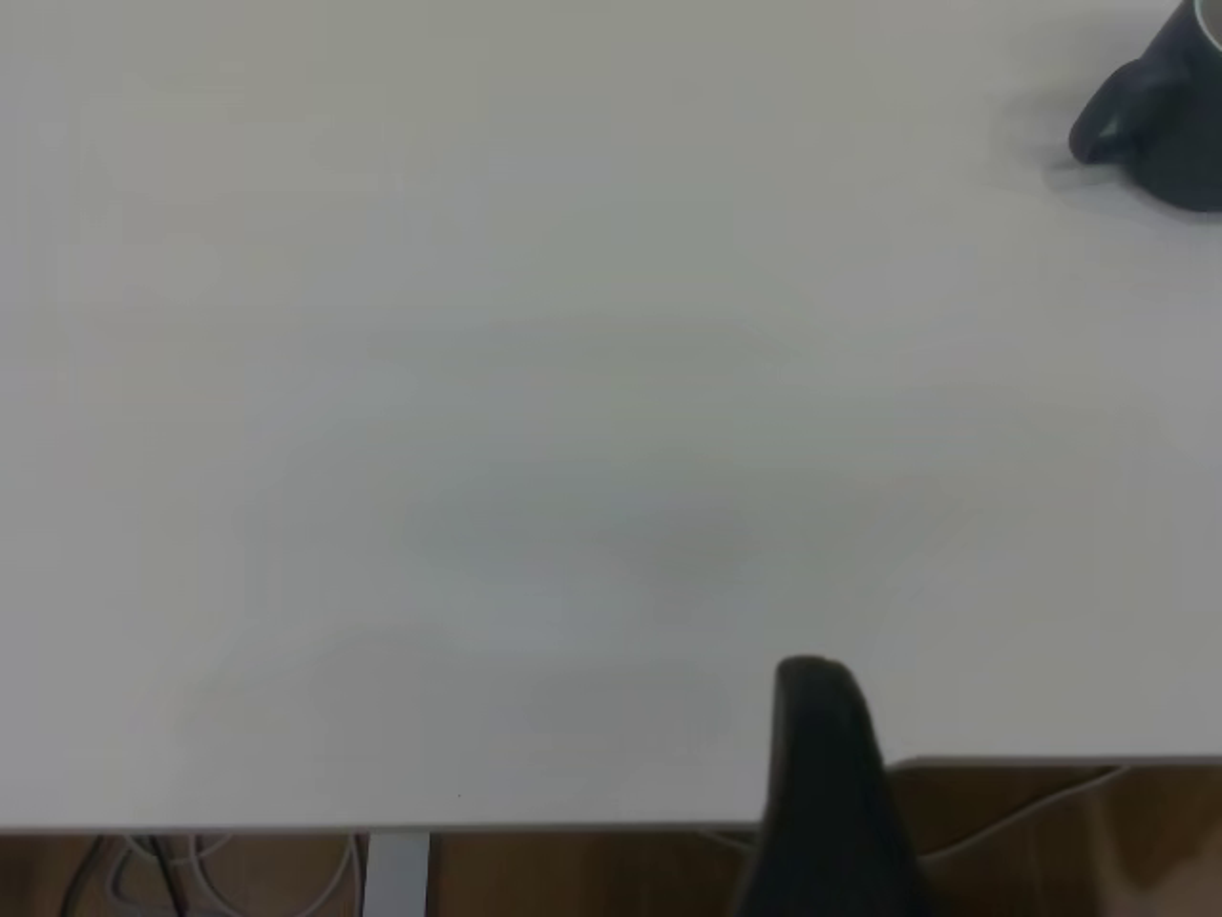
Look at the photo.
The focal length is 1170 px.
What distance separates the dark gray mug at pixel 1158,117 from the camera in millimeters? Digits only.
553
